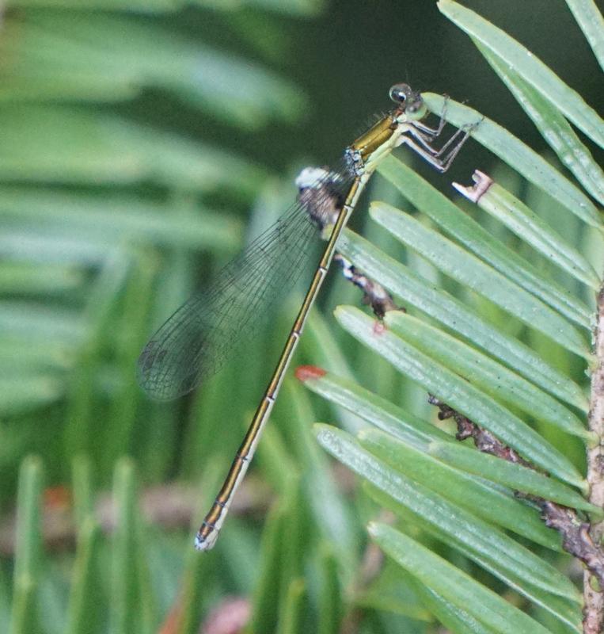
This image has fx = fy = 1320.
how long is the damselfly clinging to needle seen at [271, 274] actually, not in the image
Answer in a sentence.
A ruler laid along the damselfly clinging to needle seen at [271, 274] would read about 29 millimetres.
